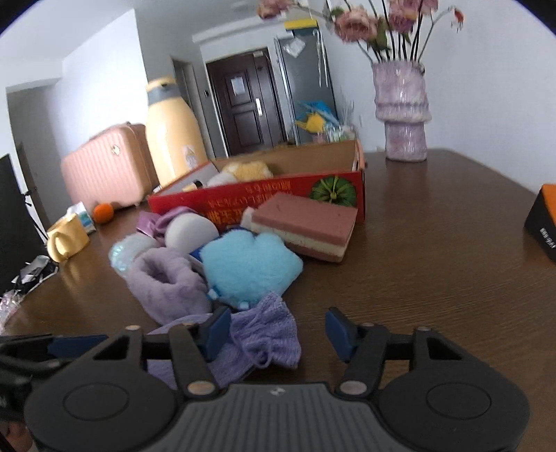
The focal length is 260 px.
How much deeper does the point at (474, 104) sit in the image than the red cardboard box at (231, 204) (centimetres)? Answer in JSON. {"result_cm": 8.2}
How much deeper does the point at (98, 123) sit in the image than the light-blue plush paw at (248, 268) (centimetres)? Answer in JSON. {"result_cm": 209.0}
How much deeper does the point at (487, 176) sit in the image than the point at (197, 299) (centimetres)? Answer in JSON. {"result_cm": 19.0}
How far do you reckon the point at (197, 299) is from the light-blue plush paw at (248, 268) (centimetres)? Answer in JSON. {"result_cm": 4.9}
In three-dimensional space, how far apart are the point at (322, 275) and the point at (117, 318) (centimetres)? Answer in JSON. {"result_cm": 22.3}
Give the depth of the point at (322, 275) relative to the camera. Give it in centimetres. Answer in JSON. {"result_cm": 23.8}
